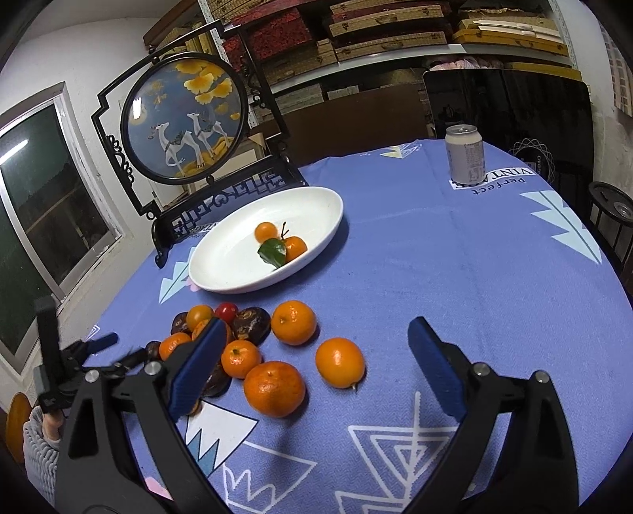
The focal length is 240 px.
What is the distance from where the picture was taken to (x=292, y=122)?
43.51 inches

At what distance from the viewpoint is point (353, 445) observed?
4.98 inches

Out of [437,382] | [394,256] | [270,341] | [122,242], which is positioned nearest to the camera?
[437,382]

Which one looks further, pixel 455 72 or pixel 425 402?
pixel 455 72

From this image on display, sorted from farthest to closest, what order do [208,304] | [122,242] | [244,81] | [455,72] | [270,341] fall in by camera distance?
1. [122,242]
2. [455,72]
3. [244,81]
4. [208,304]
5. [270,341]

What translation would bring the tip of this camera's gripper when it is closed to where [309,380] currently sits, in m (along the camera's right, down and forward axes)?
(-0.007, 0.071, 0.052)

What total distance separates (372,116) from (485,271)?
1.02 meters

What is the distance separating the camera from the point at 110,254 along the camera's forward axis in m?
1.01

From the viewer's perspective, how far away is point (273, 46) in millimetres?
804

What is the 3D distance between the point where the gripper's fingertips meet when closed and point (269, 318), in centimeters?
12.7

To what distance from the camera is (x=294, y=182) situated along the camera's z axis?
54.8 centimetres

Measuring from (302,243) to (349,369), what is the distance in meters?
0.16

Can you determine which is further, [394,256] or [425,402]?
[394,256]

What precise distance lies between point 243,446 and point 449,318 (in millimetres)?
203

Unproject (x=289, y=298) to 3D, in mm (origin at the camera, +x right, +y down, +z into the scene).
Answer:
(-31, 54, 269)

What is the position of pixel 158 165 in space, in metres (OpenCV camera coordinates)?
(-0.356, -0.194, 0.439)

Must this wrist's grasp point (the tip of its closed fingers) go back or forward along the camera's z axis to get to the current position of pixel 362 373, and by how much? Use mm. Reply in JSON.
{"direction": "forward", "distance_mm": 30}

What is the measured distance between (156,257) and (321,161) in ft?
1.60

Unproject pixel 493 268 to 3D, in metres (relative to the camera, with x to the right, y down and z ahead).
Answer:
(0.177, 0.017, 0.197)

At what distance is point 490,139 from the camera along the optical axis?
2.540ft

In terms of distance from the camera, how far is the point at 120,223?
108.9 centimetres

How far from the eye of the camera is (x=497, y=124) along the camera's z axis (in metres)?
0.72

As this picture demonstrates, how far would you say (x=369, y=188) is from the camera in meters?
0.43

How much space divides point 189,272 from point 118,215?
1.25 metres

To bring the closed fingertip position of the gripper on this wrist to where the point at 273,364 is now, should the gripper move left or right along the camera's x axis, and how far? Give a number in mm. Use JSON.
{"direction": "left", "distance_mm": 34}

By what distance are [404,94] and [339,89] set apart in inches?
12.66
